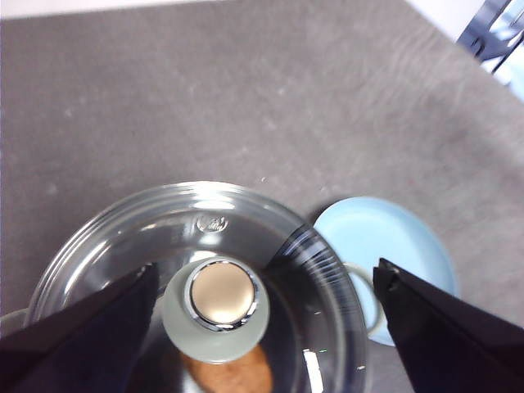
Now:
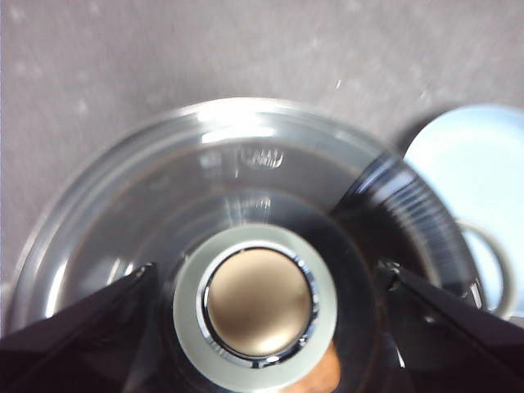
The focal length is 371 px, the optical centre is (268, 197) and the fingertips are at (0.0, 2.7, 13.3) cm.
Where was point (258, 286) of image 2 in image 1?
[222, 283]
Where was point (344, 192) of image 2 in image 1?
[274, 253]
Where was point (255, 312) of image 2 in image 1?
[221, 298]
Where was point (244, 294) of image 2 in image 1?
[214, 287]
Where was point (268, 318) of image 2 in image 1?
[228, 302]
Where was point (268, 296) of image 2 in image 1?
[228, 289]
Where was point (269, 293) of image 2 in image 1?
[229, 288]
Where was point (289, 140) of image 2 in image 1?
[236, 210]
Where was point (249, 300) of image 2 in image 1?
[217, 291]
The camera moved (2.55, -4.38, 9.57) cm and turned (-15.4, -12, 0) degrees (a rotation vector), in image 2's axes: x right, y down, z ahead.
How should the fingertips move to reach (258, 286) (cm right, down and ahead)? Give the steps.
In image 1: (222, 283)
Lens distortion: small
With the camera's turn undone = (222, 283) rotated by (15.4, 12, 0) degrees = (301, 181)
Parallax in y = 181 − 286 = -105 px
Pixels from centre = 181 − 197 = -16 px
Depth = (focal length × move down − pixels from centre × move ahead) / parallax = (371 × (-4.38) − (-16) × 9.57) / (-105) = (-1624.98 − (-153.12)) / (-105) = -1471.86 / (-105) = 14.0 cm
Right of the camera = (x − centre x) × depth / focal length = (258 − 268) × 14.0 / 371 = -0.4 cm
Down from the camera = (y − centre y) × depth / focal length = (286 − 197) × 14.0 / 371 = 3.4 cm
From the fingertips = (right, down, depth) − fingertips = (-0.4, 3.4, 14.0) − (0.0, 2.7, 13.3) = (-0.4, 0.7, 0.7) cm
Between the fingers? yes
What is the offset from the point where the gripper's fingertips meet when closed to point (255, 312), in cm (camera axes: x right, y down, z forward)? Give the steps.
In image 1: (221, 298)
Lens distortion: small
With the camera's turn undone = (221, 298) rotated by (15.4, 12, 0) degrees = (300, 195)
Parallax in y = 195 − 312 = -117 px
Pixels from centre = 195 − 197 = -2 px
Depth = (focal length × move down − pixels from centre × move ahead) / parallax = (371 × (-4.38) − (-2) × 9.57) / (-117) = (-1624.98 − (-19.14)) / (-117) = -1605.84 / (-117) = 13.7 cm
Right of the camera = (x − centre x) × depth / focal length = (255 − 268) × 13.7 / 371 = -0.5 cm
Down from the camera = (y − centre y) × depth / focal length = (312 − 197) × 13.7 / 371 = 4.2 cm
From the fingertips = (right, down, depth) − fingertips = (-0.5, 4.2, 13.7) − (0.0, 2.7, 13.3) = (-0.5, 1.5, 0.4) cm
Between the fingers? maybe
